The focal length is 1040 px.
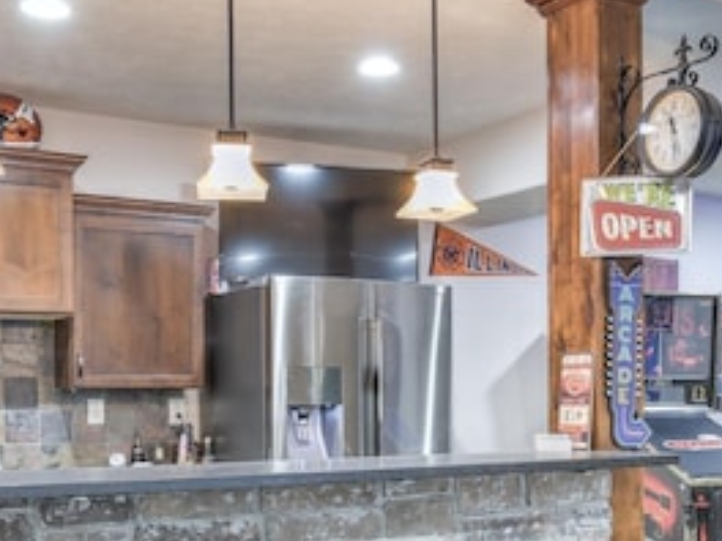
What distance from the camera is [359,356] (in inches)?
202

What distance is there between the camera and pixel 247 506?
8.06 feet

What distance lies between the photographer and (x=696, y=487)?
15.4 ft

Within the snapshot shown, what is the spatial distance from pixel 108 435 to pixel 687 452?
116 inches

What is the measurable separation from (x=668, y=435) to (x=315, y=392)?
1871mm

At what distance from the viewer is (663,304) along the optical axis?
18.3ft

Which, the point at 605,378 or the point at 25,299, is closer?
the point at 605,378

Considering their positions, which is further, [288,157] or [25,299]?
[288,157]

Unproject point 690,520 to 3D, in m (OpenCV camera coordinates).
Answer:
(1.54, 1.17, 4.67)

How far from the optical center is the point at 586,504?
116 inches

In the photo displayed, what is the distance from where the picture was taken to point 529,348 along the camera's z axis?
20.8 ft

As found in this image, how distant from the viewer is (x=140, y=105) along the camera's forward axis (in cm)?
534

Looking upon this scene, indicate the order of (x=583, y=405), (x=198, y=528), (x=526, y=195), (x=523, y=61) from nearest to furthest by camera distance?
(x=198, y=528)
(x=583, y=405)
(x=523, y=61)
(x=526, y=195)

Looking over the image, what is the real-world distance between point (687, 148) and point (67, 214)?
3.10m

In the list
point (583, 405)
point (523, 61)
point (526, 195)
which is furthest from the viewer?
point (526, 195)

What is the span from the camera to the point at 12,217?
4.91m

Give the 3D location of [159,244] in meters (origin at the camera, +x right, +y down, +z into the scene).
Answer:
(-0.99, -0.12, 5.33)

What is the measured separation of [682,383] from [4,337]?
3.57m

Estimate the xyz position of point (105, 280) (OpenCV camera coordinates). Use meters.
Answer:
(-1.23, 0.06, 5.18)

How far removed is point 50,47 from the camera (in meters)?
4.49

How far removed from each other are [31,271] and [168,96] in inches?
41.5

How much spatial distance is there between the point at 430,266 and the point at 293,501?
392cm

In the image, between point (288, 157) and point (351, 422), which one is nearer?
point (351, 422)
